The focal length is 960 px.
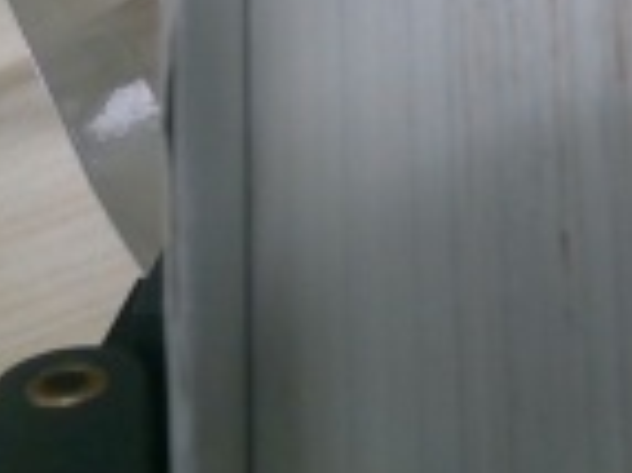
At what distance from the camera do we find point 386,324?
65mm

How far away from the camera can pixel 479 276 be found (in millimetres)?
63

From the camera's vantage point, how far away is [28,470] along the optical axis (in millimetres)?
71

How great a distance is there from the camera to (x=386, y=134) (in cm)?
6.4

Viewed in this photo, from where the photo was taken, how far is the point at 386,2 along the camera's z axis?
0.210 ft

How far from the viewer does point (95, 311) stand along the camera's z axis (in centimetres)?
28.2

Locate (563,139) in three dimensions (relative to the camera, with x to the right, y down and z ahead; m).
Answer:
(0.016, -0.006, 0.062)

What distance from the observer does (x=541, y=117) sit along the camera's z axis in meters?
0.062

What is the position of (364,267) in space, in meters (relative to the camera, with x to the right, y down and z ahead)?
(0.003, 0.002, 0.065)

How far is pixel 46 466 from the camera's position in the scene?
0.071m

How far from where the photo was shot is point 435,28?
0.208ft

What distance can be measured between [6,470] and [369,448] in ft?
0.086

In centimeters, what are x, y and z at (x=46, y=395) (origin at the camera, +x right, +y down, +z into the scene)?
(-2.1, 1.3, 8.0)
